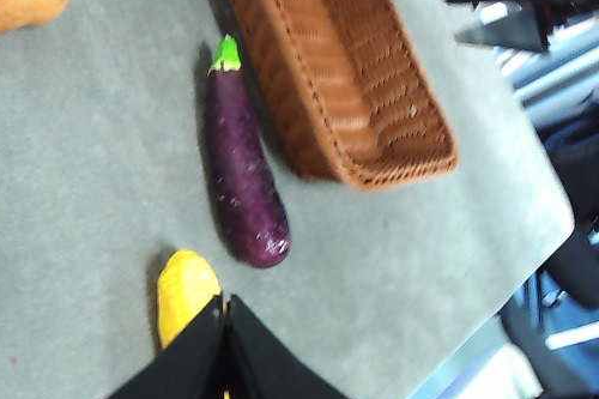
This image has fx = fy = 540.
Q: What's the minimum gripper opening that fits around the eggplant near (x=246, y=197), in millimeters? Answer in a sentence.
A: In reality, the eggplant near (x=246, y=197) is 38 mm wide.
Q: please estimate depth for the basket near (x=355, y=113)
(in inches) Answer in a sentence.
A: Relative to the camera, the basket near (x=355, y=113) sits at a depth of 20.2 in.
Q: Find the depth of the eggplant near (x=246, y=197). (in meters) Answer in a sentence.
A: The eggplant near (x=246, y=197) lies at roughly 0.348 m from the camera.
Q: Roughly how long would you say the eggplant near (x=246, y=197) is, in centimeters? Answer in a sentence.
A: The longest visible dimension of the eggplant near (x=246, y=197) is 14.7 cm.
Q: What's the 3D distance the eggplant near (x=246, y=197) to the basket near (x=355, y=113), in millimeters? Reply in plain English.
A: Straight-line distance, the eggplant near (x=246, y=197) to the basket near (x=355, y=113): 214 mm.
